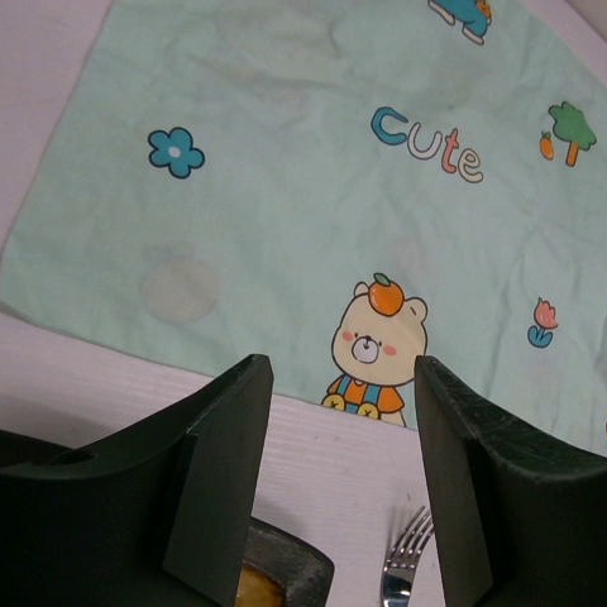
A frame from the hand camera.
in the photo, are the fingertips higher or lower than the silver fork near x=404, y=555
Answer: higher
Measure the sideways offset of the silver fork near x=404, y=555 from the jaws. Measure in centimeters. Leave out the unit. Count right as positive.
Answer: 3.3
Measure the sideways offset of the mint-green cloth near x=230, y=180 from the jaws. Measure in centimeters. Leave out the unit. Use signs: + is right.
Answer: -6.0
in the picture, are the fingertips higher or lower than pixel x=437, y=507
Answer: higher
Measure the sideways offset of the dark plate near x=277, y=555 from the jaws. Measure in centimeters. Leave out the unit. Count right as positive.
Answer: -3.2
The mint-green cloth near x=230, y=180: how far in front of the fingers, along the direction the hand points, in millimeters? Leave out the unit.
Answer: 132
